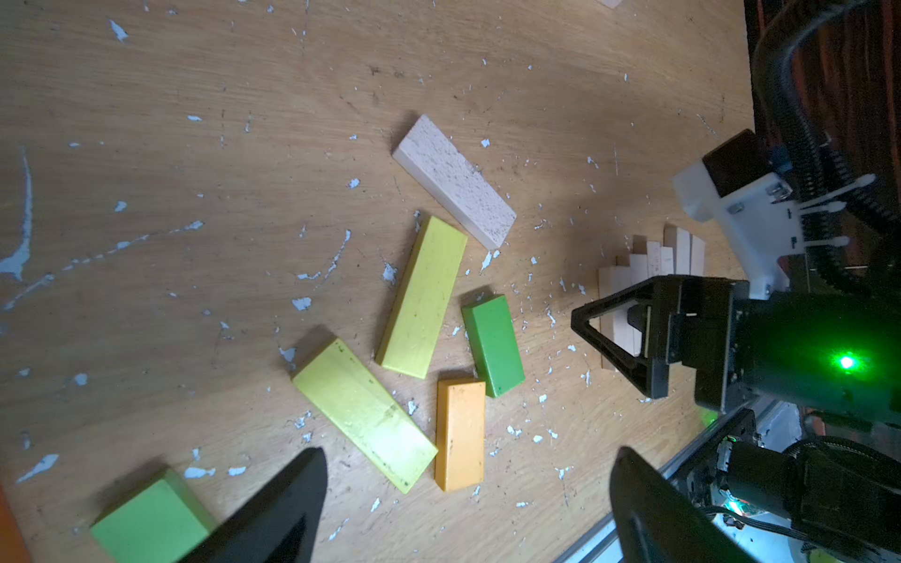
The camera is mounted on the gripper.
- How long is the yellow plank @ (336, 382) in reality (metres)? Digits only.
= 0.09
